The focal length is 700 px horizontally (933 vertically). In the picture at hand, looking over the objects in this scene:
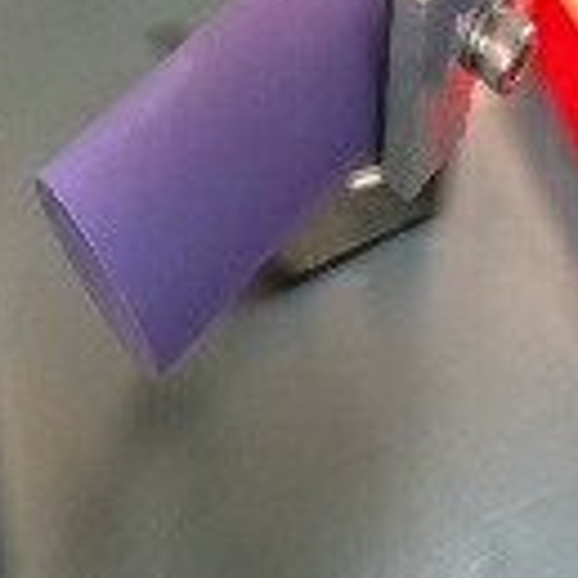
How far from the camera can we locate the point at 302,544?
0.279 m

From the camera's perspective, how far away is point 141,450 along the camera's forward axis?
29.8 cm

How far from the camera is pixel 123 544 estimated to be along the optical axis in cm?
28.2

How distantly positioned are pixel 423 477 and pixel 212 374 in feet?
0.315

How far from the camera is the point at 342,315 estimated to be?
12.69 inches

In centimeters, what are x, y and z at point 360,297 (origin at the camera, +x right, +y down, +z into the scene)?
(3.4, 0.3, 32.6)

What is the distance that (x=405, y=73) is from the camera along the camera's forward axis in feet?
0.404

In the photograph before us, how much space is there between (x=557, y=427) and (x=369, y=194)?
0.387 feet

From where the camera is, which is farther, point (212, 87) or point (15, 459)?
point (15, 459)

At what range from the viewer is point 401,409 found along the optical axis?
0.987ft

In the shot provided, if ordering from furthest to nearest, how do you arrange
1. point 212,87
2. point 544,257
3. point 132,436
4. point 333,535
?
point 544,257
point 132,436
point 333,535
point 212,87

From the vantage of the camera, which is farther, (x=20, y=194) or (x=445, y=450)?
(x=20, y=194)

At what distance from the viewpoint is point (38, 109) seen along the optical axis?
385 mm

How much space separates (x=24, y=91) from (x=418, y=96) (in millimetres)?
322

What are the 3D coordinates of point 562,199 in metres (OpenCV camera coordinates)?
(0.138, -0.034, 0.345)

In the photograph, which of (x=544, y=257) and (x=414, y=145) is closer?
(x=414, y=145)

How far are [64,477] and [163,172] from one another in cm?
20.4

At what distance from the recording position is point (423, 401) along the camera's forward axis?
30.2cm

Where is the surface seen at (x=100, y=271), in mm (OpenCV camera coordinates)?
(-30, -2, 115)

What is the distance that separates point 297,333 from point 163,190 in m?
0.206

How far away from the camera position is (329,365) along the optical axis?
0.311 metres

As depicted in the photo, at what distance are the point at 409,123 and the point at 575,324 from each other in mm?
217

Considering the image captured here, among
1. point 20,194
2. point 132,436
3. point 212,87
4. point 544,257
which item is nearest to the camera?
point 212,87
